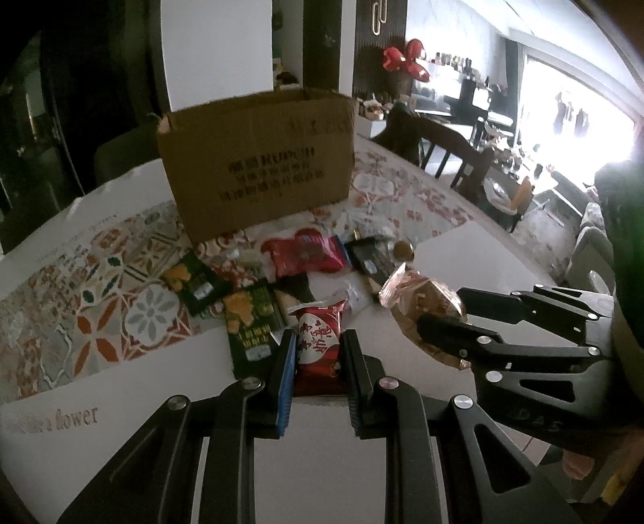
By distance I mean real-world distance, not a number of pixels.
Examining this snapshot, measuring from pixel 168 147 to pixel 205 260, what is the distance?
0.454 ft

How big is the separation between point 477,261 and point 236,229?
32.2 cm

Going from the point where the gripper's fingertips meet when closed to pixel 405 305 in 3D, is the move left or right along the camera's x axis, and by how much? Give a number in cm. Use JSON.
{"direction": "right", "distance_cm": 5.4}

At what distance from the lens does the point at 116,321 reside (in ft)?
0.688

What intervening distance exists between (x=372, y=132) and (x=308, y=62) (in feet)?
5.381

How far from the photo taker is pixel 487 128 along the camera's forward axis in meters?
1.437

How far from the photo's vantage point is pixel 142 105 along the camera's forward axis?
0.892 metres

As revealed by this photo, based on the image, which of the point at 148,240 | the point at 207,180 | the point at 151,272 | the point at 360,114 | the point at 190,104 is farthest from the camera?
the point at 360,114

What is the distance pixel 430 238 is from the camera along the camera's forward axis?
1.004 feet

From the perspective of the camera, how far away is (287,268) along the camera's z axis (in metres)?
0.247

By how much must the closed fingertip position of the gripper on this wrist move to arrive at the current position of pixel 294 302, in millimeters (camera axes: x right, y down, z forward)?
(-22, -8, 95)

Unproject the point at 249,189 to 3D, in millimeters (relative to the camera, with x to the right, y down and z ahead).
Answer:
(-81, -99, 269)

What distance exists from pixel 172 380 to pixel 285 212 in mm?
243

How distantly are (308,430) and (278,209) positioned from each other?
0.839 feet

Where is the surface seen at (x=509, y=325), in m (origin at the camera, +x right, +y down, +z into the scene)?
(0.218, 0.058, 0.217)

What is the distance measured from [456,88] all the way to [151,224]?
3899mm

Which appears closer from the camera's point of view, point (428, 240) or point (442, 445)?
point (442, 445)

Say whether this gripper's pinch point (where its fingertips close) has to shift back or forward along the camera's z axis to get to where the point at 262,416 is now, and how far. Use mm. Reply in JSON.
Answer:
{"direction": "back", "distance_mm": 64}

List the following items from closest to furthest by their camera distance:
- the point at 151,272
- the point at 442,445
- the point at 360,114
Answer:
the point at 442,445 < the point at 151,272 < the point at 360,114

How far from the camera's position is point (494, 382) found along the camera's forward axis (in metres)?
0.073

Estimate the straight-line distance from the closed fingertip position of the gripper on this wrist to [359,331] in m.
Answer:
0.096

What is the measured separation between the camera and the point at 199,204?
25.2 cm

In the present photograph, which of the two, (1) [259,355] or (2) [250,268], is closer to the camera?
(1) [259,355]

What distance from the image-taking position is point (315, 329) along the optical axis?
119mm

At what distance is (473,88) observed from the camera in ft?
7.339

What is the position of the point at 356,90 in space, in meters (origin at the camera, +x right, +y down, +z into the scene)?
(0.396, -1.915, 2.054)

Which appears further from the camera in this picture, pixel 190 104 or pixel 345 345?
pixel 190 104
